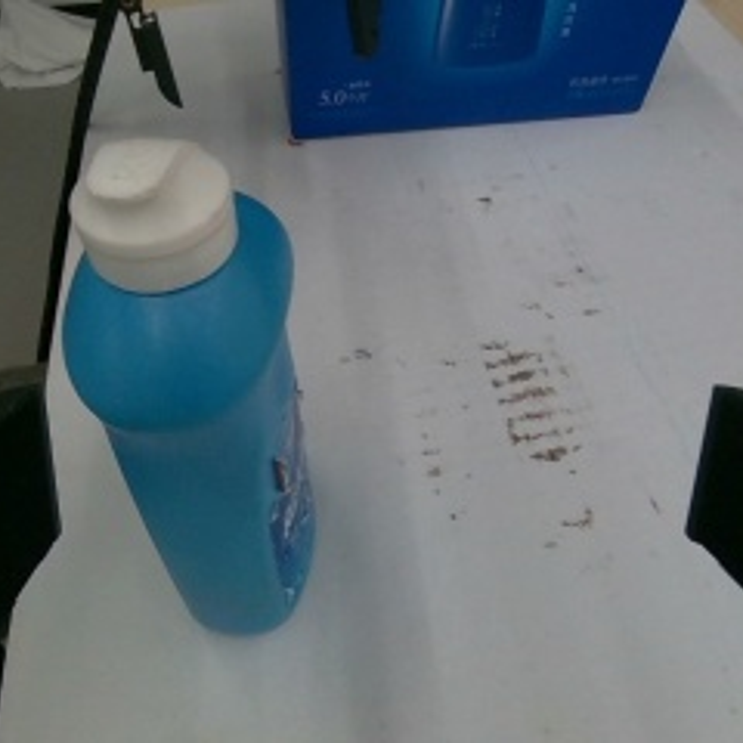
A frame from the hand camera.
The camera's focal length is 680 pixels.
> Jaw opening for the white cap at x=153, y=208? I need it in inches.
1.2 inches
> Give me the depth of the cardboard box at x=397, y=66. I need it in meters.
0.426 meters
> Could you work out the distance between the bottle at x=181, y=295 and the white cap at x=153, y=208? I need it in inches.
0.8 inches
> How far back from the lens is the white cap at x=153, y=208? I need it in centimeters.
12.5 centimeters
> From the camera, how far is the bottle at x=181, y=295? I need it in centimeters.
14.0 centimeters
